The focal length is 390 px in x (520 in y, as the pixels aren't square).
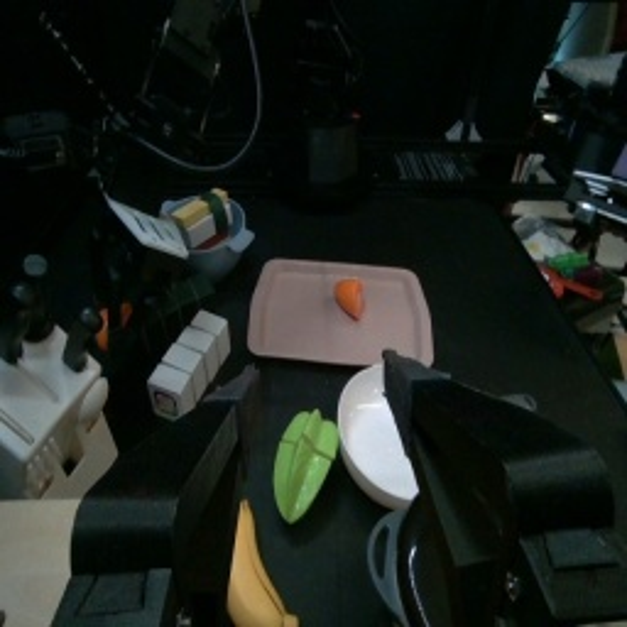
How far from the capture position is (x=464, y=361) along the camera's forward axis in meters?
0.490

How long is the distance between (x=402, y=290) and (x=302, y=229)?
19.7 cm

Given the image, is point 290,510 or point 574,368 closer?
point 290,510

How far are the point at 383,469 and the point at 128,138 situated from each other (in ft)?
1.091

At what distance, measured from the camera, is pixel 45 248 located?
2.014 feet

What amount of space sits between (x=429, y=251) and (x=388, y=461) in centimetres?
34.1

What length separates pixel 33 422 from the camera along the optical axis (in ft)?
0.795

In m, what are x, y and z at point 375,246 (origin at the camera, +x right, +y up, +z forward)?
(0.102, 0.088, 0.640)

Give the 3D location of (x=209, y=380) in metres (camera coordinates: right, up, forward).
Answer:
(-0.119, -0.055, 0.435)

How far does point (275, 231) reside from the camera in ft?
2.149

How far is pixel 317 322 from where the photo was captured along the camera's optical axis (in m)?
0.521

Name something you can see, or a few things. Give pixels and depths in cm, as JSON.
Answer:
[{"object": "bowl", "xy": [380, 417], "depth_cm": 41.1}, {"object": "green pod", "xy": [307, 461], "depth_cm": 34.5}, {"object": "tray", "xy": [295, 319], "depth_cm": 52.0}]

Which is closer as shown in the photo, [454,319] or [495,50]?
[454,319]

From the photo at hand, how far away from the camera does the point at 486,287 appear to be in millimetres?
583

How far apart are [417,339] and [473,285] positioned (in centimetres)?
14.8

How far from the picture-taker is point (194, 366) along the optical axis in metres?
0.400

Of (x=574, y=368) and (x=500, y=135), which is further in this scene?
(x=500, y=135)

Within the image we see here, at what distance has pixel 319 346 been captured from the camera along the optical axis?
1.615ft
